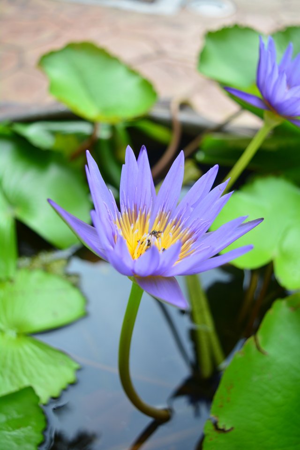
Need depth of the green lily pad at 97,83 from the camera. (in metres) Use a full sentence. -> The camera sees the green lily pad at 97,83 at a depth of 0.648 metres.
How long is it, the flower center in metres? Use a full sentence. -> At its longest, the flower center measures roughly 0.044 metres.
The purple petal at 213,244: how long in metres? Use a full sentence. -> The overall length of the purple petal at 213,244 works out to 0.055 metres.
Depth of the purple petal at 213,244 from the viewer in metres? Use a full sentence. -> The estimated depth of the purple petal at 213,244 from the camera is 0.340 metres.
